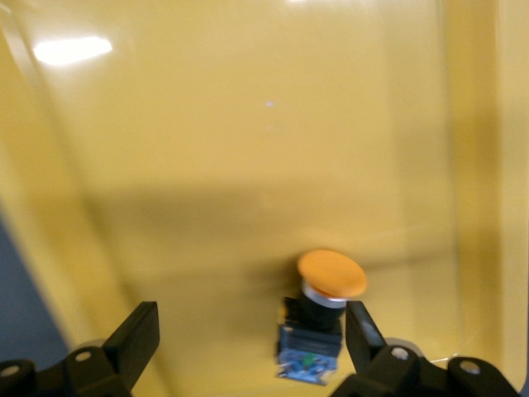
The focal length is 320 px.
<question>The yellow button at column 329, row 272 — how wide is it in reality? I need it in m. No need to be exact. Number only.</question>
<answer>0.04</answer>
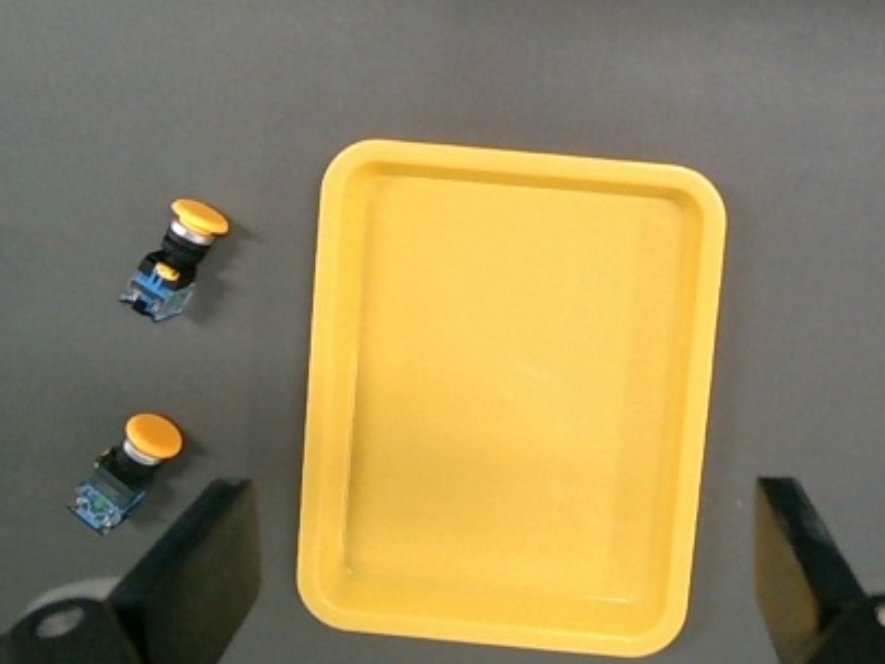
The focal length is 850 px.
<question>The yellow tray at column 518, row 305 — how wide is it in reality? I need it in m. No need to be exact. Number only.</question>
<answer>0.27</answer>
